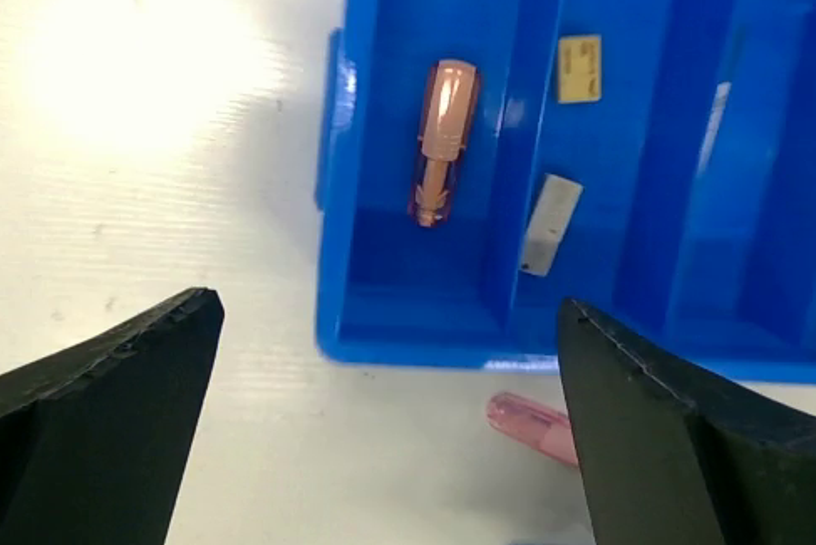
longest dimension the orange capsule at (444,138)
No need to be exact.
~84 mm.
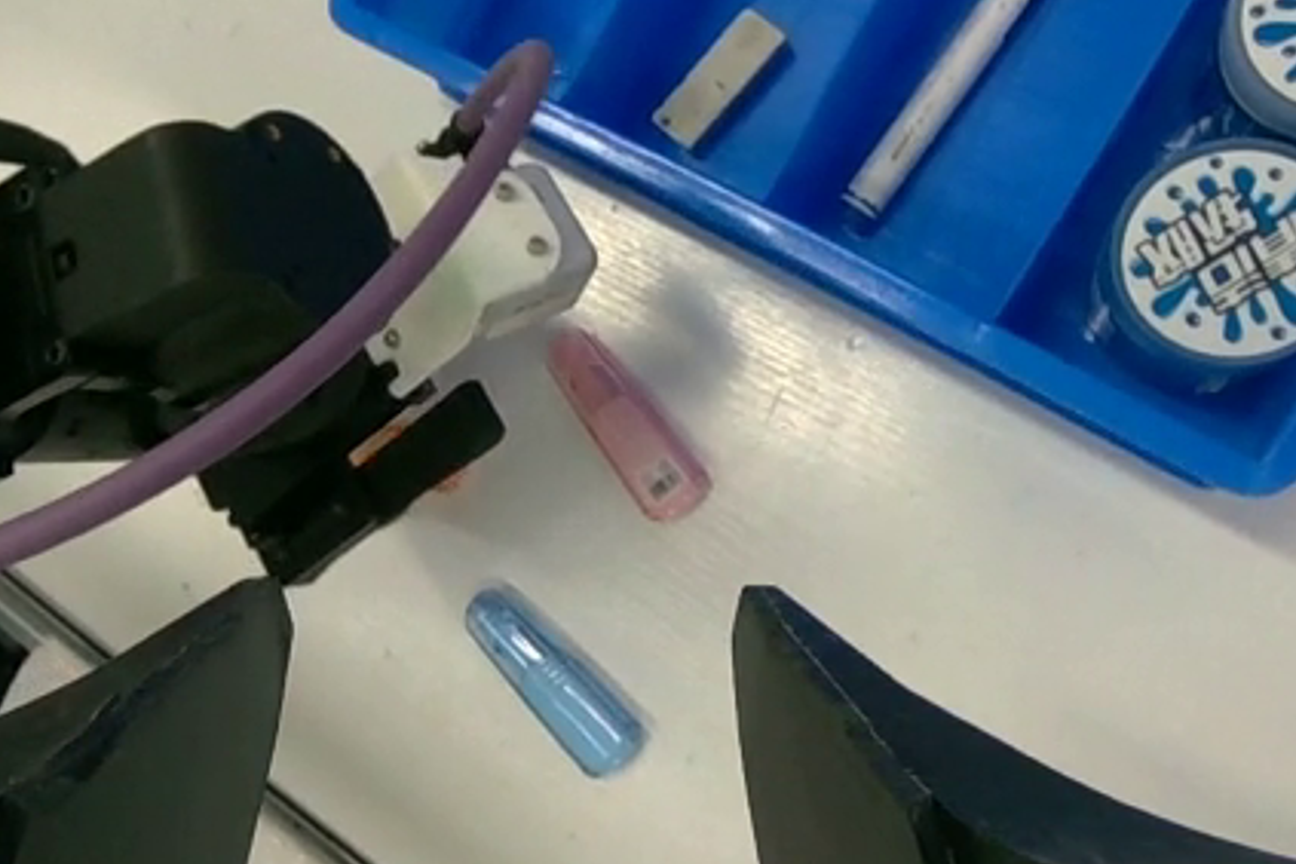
longest dimension the blue capsule at (556,681)
No need to be exact.
~89 mm.
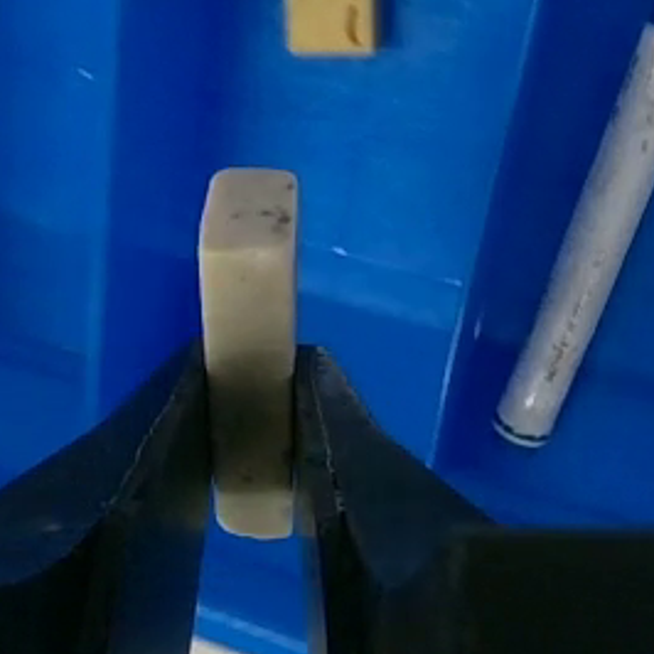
longest dimension the whitish block at (249,276)
No need to be exact.
~55 mm.
